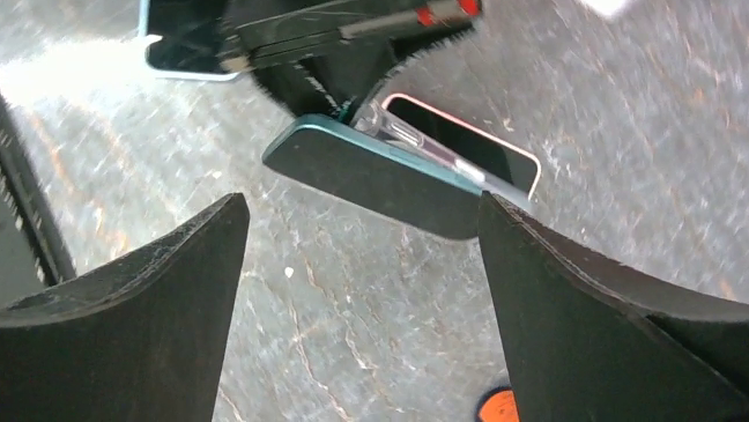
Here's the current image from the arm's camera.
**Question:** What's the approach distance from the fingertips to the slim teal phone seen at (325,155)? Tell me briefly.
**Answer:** Roughly 7.4 cm ahead of the tips.

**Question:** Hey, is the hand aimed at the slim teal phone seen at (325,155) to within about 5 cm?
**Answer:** no

